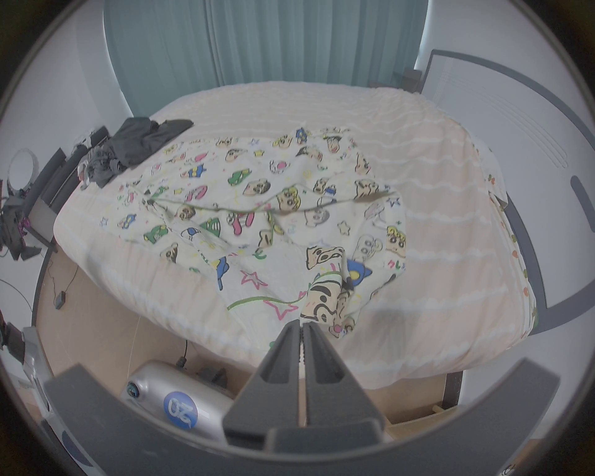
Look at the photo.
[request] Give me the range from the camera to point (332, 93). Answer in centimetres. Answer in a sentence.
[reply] The camera is separated from point (332, 93) by 65.8 cm.
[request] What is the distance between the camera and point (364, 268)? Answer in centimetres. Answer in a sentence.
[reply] Point (364, 268) is at a depth of 16.4 cm.
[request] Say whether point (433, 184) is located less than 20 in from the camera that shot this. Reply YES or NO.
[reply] YES.
